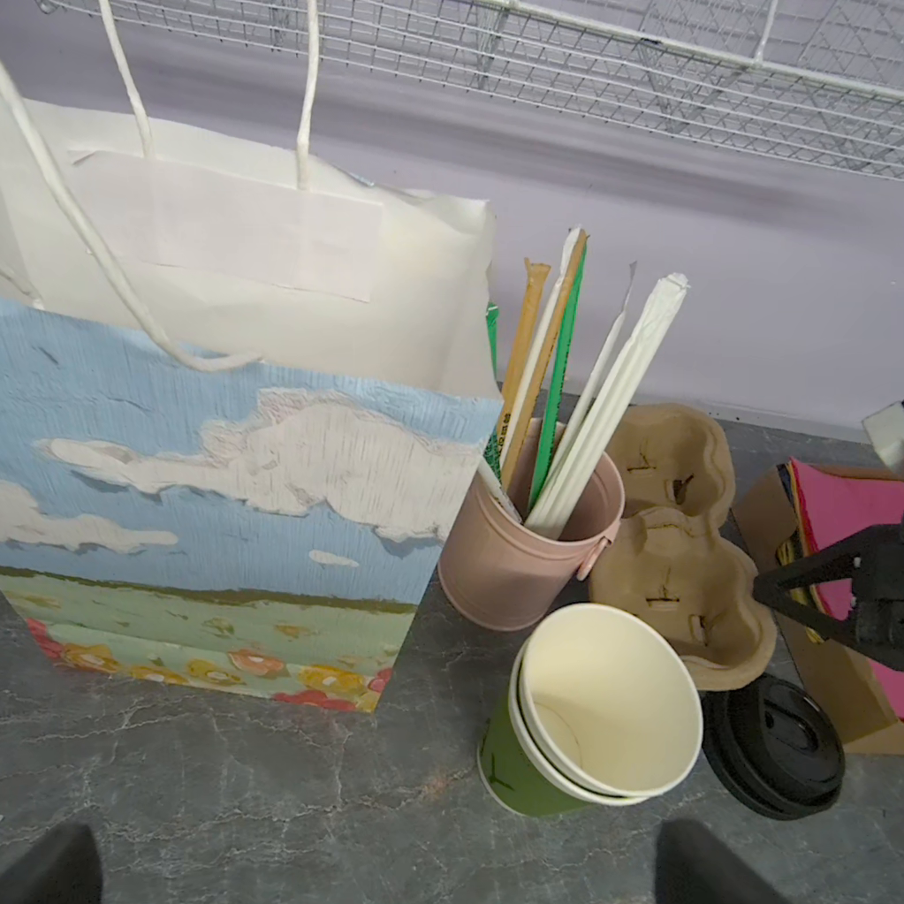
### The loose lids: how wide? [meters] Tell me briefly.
Just about 0.085 m.

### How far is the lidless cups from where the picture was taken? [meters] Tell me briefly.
It's about 0.348 m away.

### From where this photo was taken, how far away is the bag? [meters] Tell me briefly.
Close to 0.231 m.

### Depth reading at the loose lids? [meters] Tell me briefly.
Its depth is about 0.383 m.

